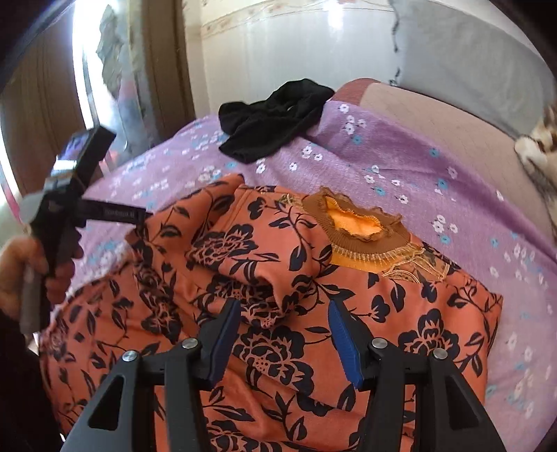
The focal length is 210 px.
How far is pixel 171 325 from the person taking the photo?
0.171 meters

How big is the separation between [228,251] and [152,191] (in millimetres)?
306

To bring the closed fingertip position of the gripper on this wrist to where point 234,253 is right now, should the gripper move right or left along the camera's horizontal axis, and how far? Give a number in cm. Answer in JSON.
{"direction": "left", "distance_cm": 4.5}

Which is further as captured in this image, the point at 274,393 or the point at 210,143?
the point at 210,143

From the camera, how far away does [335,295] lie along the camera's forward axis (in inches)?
7.63

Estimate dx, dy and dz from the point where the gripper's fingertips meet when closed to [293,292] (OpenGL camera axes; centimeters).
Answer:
(0.8, -0.1, -3.7)

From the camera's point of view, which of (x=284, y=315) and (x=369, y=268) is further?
(x=369, y=268)

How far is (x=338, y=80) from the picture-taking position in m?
0.561

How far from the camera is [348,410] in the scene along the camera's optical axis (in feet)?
0.398

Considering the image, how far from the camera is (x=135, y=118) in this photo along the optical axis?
70.2 centimetres

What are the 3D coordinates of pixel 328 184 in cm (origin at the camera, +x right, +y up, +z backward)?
(7.8, 10.3, -35.0)

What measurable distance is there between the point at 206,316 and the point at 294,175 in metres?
0.295

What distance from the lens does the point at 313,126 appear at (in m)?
0.467

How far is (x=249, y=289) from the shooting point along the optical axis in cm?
17.9

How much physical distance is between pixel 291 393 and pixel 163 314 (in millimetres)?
138

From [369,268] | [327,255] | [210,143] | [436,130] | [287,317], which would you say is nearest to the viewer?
[287,317]

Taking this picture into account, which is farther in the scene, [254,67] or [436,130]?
[254,67]

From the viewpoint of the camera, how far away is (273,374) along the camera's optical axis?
144 mm

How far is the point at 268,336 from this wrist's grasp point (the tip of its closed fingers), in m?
0.055

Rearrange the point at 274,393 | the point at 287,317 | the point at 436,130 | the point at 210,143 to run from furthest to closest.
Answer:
the point at 210,143 > the point at 436,130 > the point at 287,317 > the point at 274,393

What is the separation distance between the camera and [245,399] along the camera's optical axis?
13.4cm

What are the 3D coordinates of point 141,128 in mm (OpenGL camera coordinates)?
(-683, 565, -754)

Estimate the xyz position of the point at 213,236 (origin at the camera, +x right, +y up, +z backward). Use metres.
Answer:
(-0.072, 0.009, -0.216)

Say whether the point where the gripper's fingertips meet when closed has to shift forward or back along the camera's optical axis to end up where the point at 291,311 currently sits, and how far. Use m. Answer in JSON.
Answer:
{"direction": "forward", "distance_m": 0.052}

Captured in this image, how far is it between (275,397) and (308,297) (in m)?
0.096

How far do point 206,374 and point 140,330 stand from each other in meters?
0.160

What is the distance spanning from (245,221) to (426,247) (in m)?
0.232
